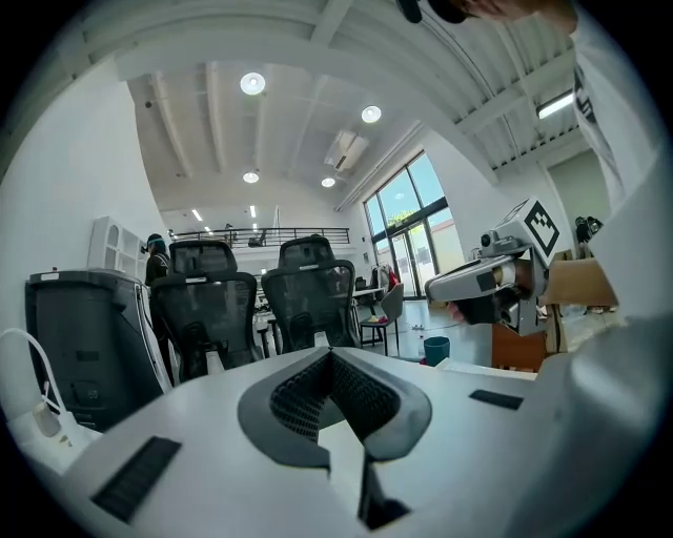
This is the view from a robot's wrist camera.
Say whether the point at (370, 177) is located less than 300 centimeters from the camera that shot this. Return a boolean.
false

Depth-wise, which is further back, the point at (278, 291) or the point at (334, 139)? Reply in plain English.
The point at (334, 139), by depth.

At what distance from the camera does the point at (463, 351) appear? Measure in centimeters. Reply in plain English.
I'd say 125 centimeters.

